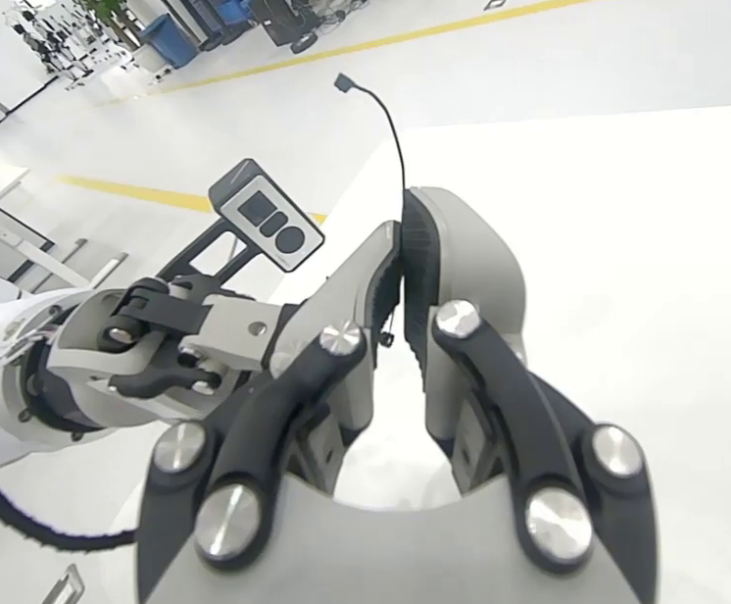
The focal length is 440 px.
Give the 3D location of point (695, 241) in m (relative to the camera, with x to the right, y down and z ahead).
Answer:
(0.261, -0.048, 0.320)

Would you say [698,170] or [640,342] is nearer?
[640,342]

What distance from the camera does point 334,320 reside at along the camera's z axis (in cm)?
9.8

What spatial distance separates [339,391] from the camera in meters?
0.087

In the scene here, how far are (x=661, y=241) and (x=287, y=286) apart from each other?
400 millimetres

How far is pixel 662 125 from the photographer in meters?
0.387

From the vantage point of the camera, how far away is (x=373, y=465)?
0.371 m

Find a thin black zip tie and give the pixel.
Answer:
[396, 136]

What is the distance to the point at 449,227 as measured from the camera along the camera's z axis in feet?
0.347

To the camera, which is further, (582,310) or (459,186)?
(459,186)

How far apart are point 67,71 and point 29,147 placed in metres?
1.148

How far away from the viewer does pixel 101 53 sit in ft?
17.390

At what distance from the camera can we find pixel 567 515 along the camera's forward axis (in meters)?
0.064

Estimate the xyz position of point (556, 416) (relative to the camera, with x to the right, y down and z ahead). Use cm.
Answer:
(3.3, 1.9, 7.9)

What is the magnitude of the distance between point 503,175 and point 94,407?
42.2 centimetres

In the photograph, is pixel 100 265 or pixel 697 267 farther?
pixel 100 265

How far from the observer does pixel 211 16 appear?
4.491 metres

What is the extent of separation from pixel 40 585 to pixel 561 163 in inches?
74.92
